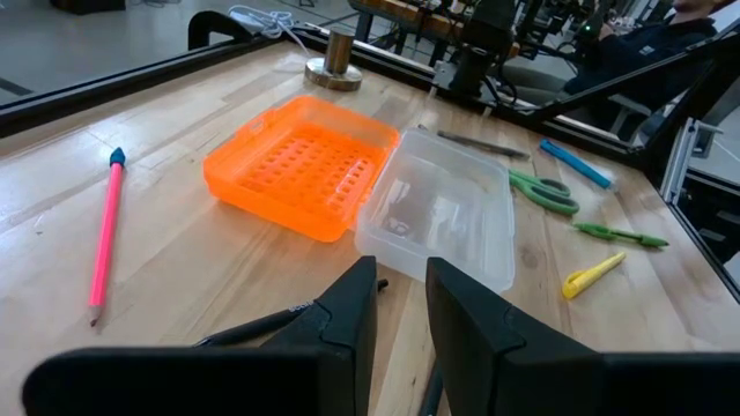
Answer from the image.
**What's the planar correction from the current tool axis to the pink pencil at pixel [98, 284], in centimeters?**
The in-plane displacement from the gripper axis to the pink pencil at pixel [98, 284] amounts to 17.8 cm to the left and 6.4 cm down.

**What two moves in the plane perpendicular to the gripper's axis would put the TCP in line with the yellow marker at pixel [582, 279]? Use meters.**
Move the gripper 0.191 m to the right and 0.129 m down.

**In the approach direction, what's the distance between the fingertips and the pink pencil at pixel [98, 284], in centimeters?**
That'd be 10.0 cm.

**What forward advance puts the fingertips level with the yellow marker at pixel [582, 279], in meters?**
0.220 m or so.

